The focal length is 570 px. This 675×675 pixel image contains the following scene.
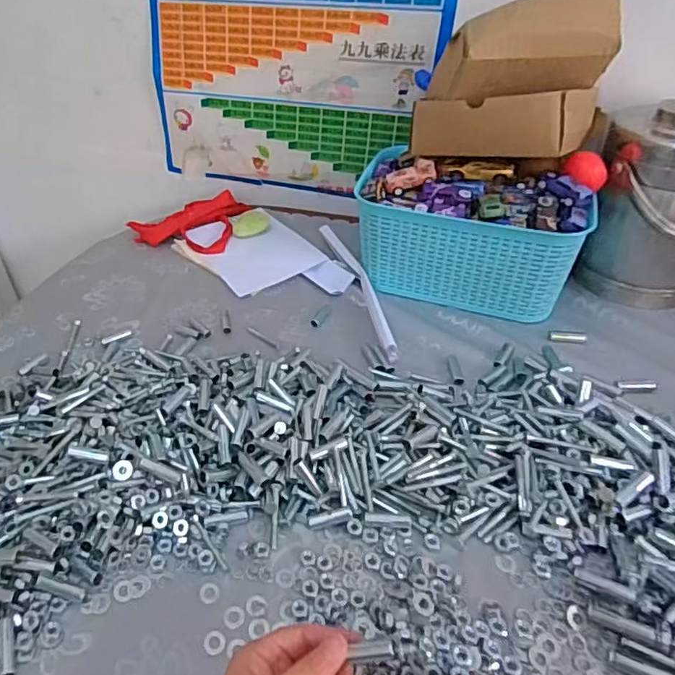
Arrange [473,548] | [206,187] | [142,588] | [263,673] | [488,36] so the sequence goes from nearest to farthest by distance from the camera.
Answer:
[263,673] < [142,588] < [473,548] < [488,36] < [206,187]

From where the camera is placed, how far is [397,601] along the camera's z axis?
19.33 inches

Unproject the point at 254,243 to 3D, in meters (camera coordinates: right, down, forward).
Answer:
(-0.134, -0.153, 0.884)

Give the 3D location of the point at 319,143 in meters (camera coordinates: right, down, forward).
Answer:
(-0.033, -0.323, 0.912)

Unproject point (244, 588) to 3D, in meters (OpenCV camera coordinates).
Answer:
(-0.081, 0.201, 0.491)

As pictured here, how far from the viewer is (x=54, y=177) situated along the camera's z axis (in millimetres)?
1109

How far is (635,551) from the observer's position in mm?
542

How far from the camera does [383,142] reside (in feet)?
2.93

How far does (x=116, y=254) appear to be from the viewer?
0.86 meters

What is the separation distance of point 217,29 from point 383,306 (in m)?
0.50

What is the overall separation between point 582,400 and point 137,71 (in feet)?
2.73

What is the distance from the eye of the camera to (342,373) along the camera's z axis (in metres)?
0.67

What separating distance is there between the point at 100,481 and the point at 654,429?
51.8cm

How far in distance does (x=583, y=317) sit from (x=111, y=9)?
0.86 m

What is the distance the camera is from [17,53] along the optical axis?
3.061 feet

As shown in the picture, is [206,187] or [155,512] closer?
[155,512]

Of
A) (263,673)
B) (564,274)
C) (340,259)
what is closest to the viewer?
(263,673)

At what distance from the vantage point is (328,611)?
1.578 ft

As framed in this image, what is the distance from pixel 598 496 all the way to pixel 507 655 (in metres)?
0.17

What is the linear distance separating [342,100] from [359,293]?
313 mm

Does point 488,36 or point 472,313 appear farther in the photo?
point 472,313

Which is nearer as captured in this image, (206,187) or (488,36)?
(488,36)

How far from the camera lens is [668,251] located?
78.3 cm
